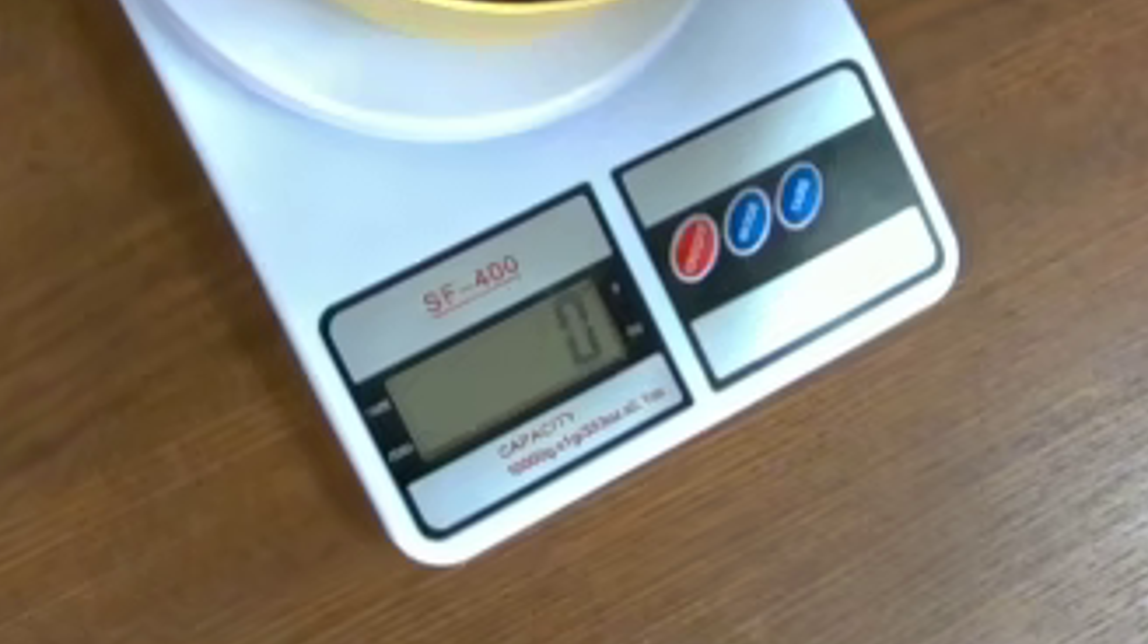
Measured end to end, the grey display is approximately 5.1 centimetres.
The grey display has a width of 1.9 centimetres.
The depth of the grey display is 25.2 centimetres.
